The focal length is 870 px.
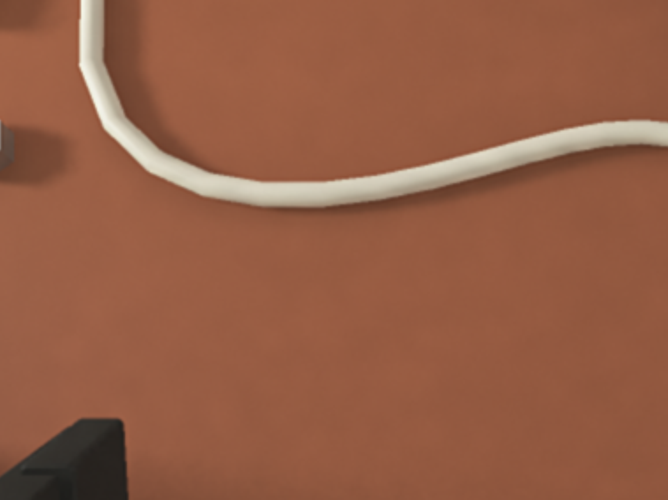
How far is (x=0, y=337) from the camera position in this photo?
24.6cm

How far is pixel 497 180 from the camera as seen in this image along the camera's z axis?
0.24m

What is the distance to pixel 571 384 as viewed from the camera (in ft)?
0.73

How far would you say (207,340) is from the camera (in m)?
0.24

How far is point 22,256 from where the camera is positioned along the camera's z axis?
253 mm

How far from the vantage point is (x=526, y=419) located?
0.722 feet
